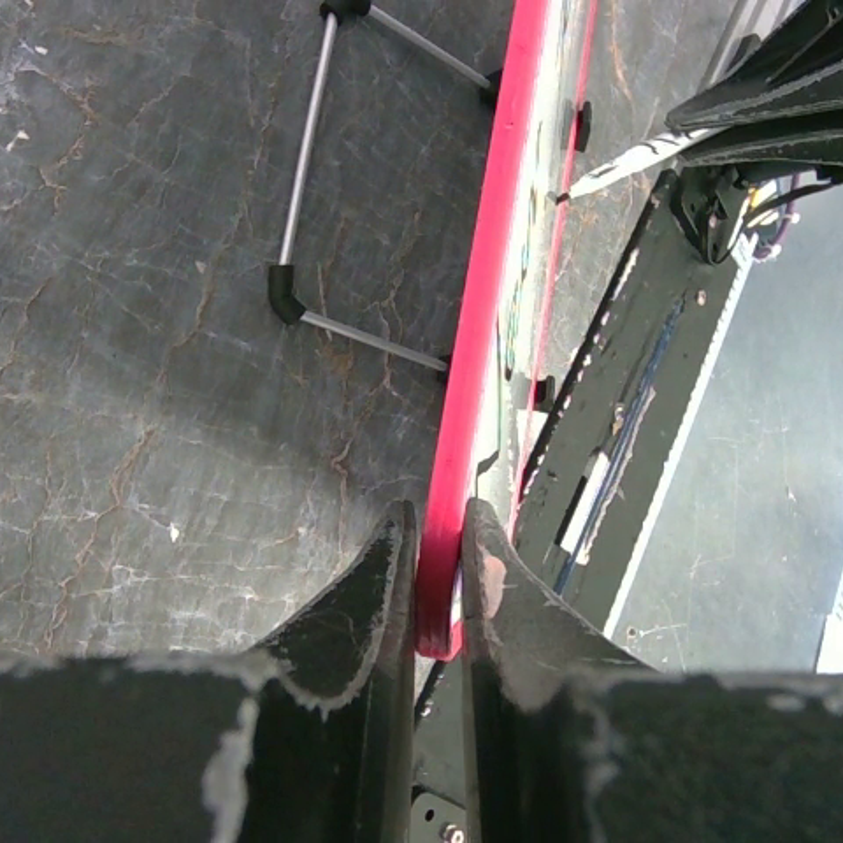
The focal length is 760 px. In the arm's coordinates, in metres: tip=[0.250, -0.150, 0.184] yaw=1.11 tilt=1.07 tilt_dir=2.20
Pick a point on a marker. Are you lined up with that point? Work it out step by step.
Marker: at (666, 144)
Where the gripper would land, going straight down: (131, 477)
Gap right in the picture ≈ 0.183 m
Gap up in the picture ≈ 0.138 m
Picture right, in the arm's axes = (cos(yaw), sin(yaw)) = (cos(1.11), sin(1.11)) = (0.445, 0.896)
Picture up, in the arm's axes = (-sin(yaw), cos(yaw)) = (-0.896, 0.445)
Move = gap right × picture right + gap up × picture up = 0.183 × (0.445, 0.896) + 0.138 × (-0.896, 0.445) = (-0.042, 0.225) m
Goal = tip + move = (0.250, -0.150) + (-0.042, 0.225) = (0.208, 0.075) m
Distance to move = √((-0.042)² + 0.225²) = 0.229 m
Lined up (within 0.02 m)? 0.229 ≥ 0.02, so no
